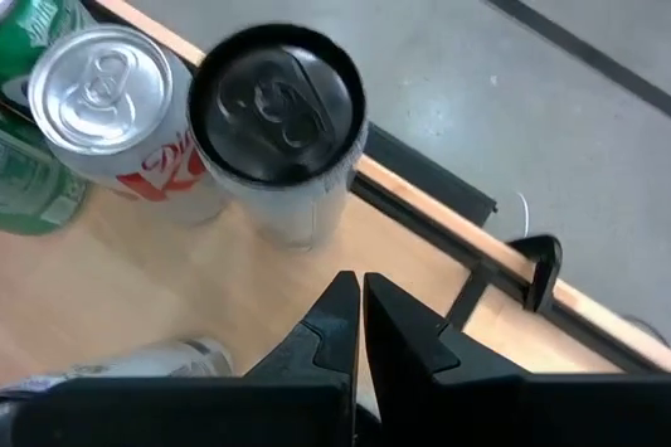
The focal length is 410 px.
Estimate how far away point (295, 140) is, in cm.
12.3
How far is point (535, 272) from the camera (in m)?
0.402
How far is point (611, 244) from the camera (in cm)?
129.1
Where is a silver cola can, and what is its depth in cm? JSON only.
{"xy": [110, 81], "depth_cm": 15.8}
